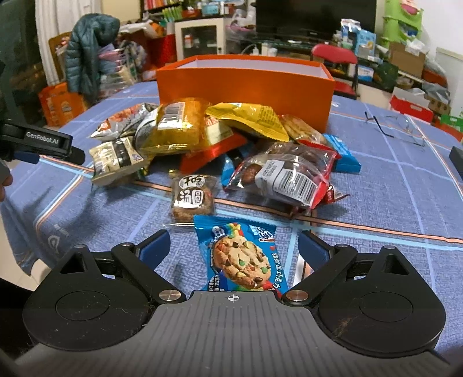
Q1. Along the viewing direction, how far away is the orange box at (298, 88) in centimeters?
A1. 27.8

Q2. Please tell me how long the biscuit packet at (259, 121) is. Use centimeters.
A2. 8.6

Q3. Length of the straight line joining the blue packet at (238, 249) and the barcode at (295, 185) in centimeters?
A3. 7.1

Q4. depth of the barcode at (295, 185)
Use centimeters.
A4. 17.9

